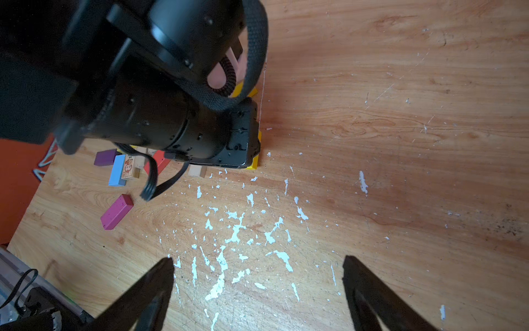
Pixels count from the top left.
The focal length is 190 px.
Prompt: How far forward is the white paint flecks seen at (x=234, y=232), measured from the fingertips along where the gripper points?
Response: 145 mm

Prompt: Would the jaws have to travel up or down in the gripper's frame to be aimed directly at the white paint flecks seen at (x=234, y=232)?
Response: down

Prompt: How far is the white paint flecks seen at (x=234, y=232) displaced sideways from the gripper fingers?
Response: left by 39 mm

